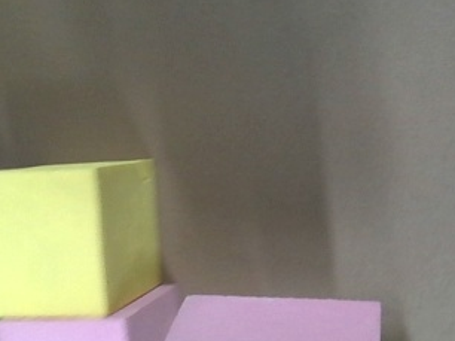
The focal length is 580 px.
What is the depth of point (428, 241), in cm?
27.4
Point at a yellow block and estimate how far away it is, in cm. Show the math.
Position in the image: (64, 237)
Edges: (57, 165), (69, 316)
Span in the image = √((69 − 57)² + (316 − 165)²) = 151 px
Actual span ≈ 6.3 cm
Depth = focal length × actual span / span in the image = 580 × 6.3 / 151 = 24.2 cm
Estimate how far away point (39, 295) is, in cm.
24.1
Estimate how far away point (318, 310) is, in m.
0.167
